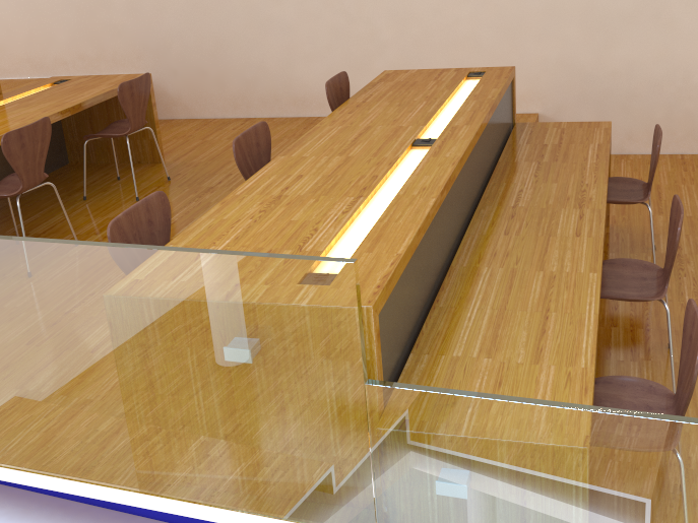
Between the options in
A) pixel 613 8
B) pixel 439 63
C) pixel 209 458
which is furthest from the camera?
pixel 439 63

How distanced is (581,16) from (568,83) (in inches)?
18.6

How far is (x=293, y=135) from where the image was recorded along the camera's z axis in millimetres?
6490

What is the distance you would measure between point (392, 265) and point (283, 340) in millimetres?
416

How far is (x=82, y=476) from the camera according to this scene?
268 centimetres

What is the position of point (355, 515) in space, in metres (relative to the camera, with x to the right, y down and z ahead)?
(0.02, 0.66, 2.36)

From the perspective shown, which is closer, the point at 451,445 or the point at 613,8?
the point at 451,445

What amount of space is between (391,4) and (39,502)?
4.59 m

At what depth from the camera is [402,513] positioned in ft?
7.56

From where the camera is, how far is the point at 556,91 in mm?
6432

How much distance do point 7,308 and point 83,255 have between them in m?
0.35

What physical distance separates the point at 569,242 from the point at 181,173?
312cm

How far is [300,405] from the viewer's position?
2.29 meters

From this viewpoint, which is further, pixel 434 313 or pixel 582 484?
pixel 434 313

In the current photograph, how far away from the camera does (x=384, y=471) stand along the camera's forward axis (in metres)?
2.28

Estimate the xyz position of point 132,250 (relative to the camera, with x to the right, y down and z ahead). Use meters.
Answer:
(-0.55, -0.03, 2.29)

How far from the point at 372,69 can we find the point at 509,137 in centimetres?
218

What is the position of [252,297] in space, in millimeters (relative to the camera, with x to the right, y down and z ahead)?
(-238, 87, 2216)

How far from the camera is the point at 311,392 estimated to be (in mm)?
2264

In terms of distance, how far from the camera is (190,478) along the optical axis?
99.5 inches

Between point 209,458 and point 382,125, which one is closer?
point 209,458

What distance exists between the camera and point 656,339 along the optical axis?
3.88m

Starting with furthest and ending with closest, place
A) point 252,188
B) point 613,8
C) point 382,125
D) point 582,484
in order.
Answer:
point 613,8 > point 382,125 > point 252,188 > point 582,484
